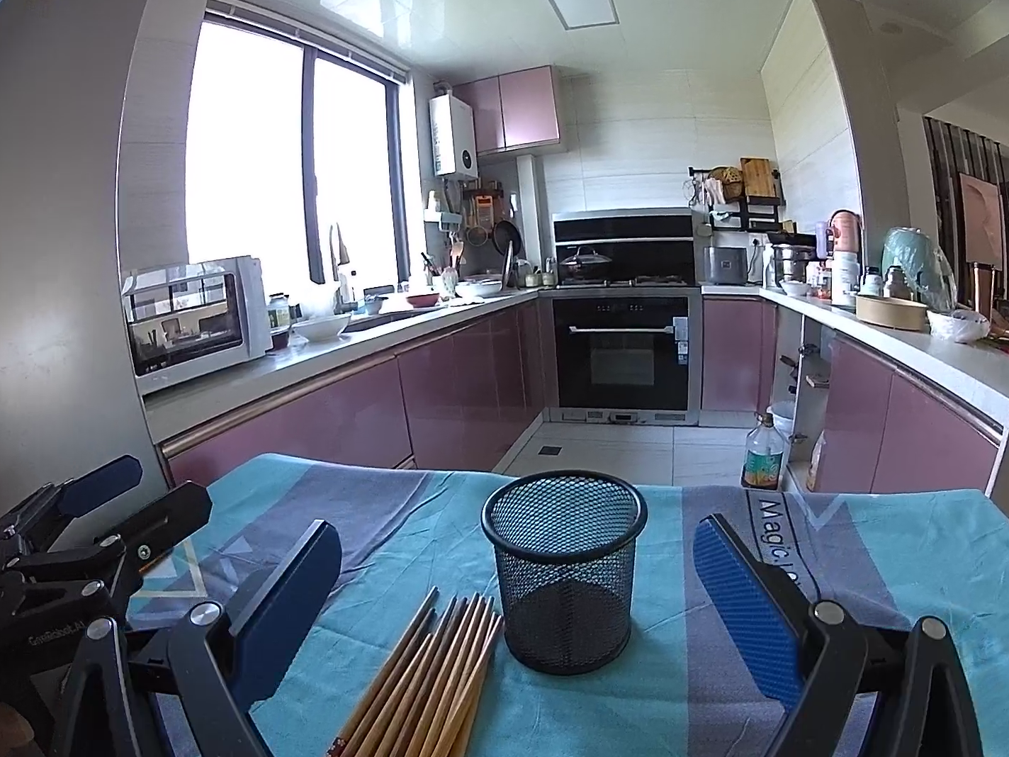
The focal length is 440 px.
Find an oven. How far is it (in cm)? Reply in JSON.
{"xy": [628, 351], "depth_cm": 232.7}
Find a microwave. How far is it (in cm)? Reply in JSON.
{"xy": [195, 320], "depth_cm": 74.4}
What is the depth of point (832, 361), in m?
1.058
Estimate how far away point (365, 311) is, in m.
1.785
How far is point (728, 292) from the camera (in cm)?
202.1
